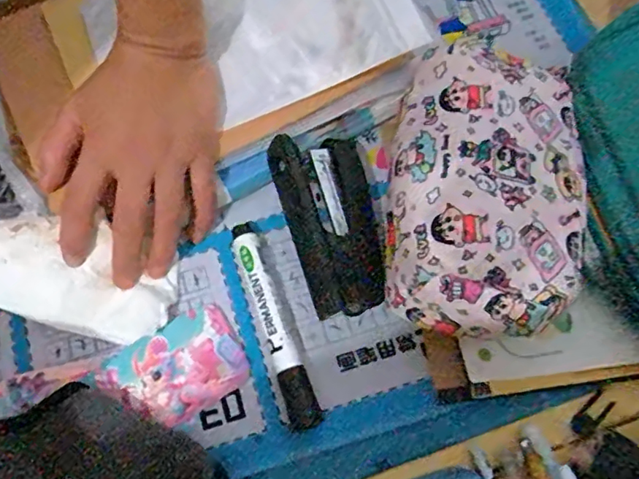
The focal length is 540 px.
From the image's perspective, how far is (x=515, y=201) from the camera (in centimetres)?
28.0

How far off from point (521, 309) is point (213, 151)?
8.01 inches

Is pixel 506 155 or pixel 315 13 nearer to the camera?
pixel 506 155

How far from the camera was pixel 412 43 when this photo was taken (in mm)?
338

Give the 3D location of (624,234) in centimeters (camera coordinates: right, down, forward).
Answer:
(17.4, -0.3, 32.1)

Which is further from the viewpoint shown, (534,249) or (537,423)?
(537,423)

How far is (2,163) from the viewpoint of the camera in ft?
1.11

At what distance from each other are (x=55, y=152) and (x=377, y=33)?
22.0 centimetres

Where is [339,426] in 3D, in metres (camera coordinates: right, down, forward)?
(0.012, 0.110, 0.316)

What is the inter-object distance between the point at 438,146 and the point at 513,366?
13.4 cm

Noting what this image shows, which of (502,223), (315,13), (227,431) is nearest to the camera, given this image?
(502,223)

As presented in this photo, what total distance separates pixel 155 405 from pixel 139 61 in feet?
0.68

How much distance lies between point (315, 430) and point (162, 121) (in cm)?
21.0

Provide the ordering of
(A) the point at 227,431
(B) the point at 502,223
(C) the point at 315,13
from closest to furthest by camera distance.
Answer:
(B) the point at 502,223 < (A) the point at 227,431 < (C) the point at 315,13

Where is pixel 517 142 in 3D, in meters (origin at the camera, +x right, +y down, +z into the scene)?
(0.105, -0.052, 0.294)

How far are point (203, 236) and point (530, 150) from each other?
20.1 centimetres

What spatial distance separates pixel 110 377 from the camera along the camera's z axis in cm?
31.8

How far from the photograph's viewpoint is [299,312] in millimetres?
335

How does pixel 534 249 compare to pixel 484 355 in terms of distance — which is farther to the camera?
pixel 484 355

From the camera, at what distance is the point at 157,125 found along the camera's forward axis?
32.9cm

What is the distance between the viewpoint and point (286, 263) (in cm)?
34.7

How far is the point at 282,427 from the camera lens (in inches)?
12.41

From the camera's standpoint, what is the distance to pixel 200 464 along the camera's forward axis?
0.985 ft
